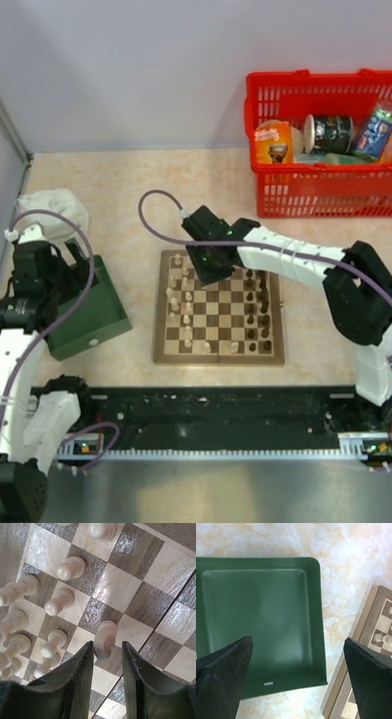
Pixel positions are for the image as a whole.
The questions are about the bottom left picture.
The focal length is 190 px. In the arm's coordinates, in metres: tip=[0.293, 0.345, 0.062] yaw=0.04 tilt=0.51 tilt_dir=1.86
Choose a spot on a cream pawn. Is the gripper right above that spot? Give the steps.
Cream pawn: at (105, 634)
Going straight down, the gripper lands at: (107, 646)
Gap right in the image ~ -0.002 m
Gap up in the image ~ 0.012 m
Image right, in the arm's axes = (cos(yaw), sin(yaw)) = (cos(0.04), sin(0.04)) = (0.999, 0.040)
Image up, in the arm's axes = (-sin(yaw), cos(yaw)) = (-0.040, 0.999)
Move = gap right * image right + gap up * image up = -0.002 * (0.999, 0.040) + 0.012 * (-0.040, 0.999) = (-0.002, 0.012) m
New position = tip + move = (0.293, 0.345) + (-0.002, 0.012) = (0.291, 0.357) m
Distance to move = sqrt((-0.002)**2 + 0.012**2) = 0.012 m
Lined up (within 0.02 m)? 0.012 < 0.02, so yes
